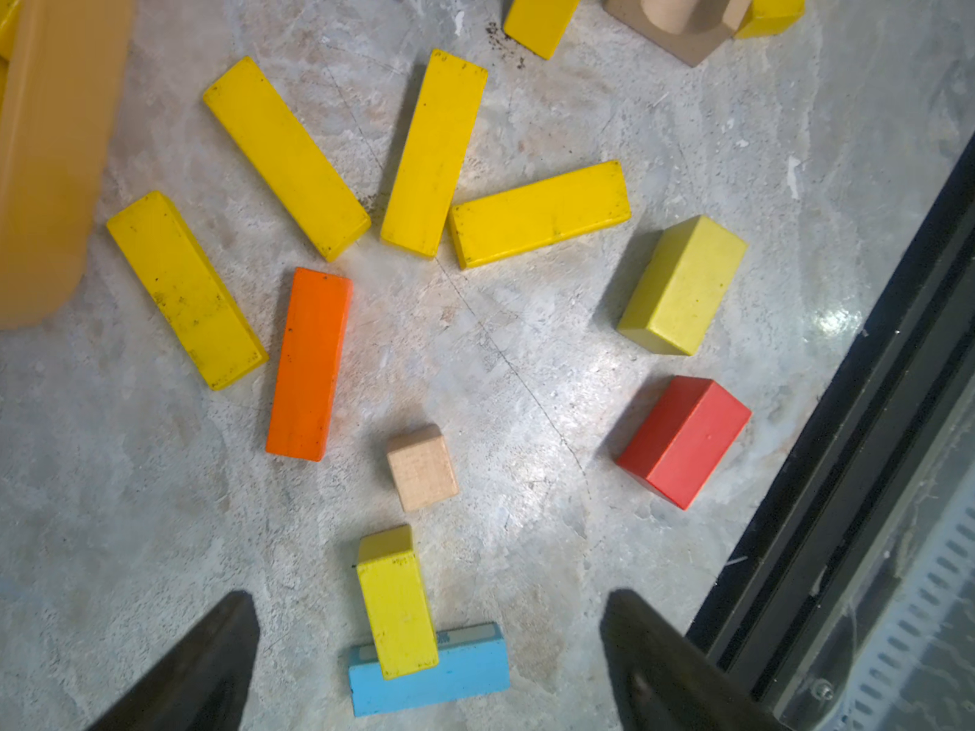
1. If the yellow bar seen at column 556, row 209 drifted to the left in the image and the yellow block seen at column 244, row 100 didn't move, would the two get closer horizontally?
yes
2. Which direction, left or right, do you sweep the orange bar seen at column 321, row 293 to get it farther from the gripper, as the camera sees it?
left
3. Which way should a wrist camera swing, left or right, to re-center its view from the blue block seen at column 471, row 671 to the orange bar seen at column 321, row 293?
left
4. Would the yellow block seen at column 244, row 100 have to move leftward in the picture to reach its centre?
no
